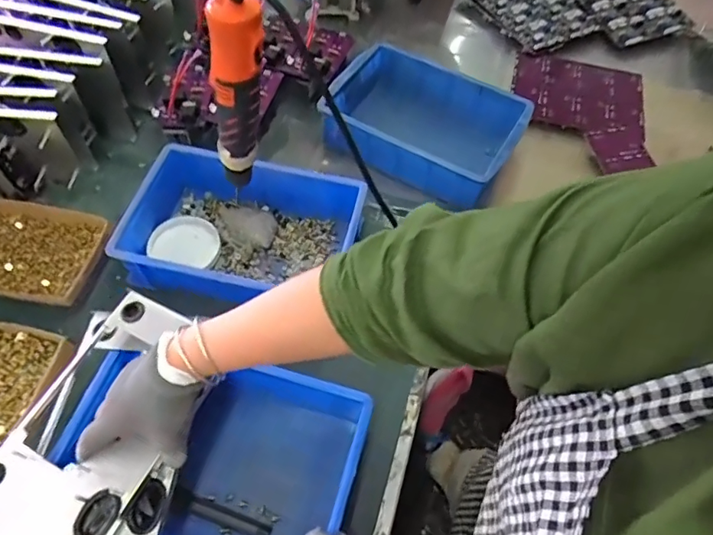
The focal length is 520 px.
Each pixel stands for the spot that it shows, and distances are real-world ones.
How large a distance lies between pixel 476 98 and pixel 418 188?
6.75 inches

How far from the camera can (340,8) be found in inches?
41.15

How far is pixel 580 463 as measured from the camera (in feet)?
0.822

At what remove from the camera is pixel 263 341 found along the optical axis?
16.84 inches

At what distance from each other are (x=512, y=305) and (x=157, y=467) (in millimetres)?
387

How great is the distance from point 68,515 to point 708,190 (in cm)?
54.2

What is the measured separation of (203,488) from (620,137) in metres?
0.803

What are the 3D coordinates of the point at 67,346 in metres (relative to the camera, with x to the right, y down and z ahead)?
(-0.352, 0.097, 0.631)

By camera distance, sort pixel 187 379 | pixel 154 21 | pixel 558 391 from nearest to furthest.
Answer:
pixel 558 391 → pixel 187 379 → pixel 154 21

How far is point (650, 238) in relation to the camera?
0.217 meters

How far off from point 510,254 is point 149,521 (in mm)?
419

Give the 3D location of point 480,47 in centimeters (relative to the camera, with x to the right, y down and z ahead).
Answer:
(23.9, -42.6, 100.0)

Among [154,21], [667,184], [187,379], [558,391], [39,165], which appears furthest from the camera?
[154,21]

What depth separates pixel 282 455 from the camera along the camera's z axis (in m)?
0.600

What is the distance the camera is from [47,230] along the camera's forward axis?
2.398ft

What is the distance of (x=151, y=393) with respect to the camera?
439 mm

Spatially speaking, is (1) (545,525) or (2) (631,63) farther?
(2) (631,63)

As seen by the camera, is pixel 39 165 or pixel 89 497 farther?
pixel 39 165

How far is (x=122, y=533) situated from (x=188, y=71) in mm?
660

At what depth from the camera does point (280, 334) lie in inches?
16.74

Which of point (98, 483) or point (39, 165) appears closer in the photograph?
point (98, 483)

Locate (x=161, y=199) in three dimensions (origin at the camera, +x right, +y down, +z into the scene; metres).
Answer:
(-0.281, -0.098, 0.745)

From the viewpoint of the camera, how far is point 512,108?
818mm
